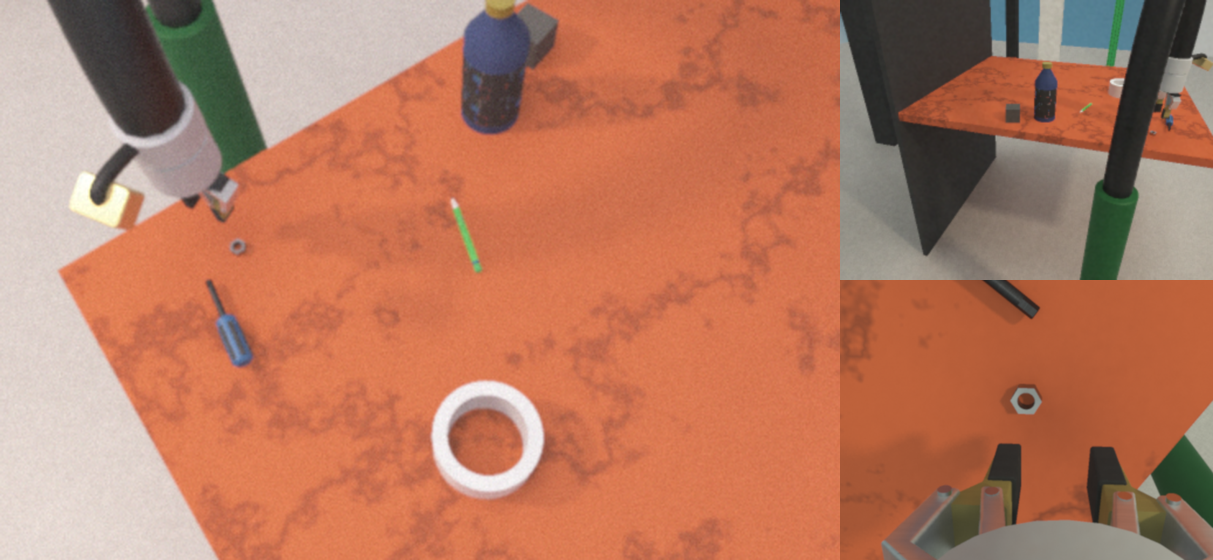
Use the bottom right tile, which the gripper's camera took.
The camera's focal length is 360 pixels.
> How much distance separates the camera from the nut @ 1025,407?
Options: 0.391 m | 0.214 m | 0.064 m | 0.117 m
0.214 m
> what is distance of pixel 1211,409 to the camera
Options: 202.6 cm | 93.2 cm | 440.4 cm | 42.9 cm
93.2 cm
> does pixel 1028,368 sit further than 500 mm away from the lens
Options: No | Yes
No
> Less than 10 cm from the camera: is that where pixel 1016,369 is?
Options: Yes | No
No
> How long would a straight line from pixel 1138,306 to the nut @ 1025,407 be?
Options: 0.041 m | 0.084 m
0.084 m
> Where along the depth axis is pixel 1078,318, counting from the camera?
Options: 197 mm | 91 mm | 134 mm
197 mm
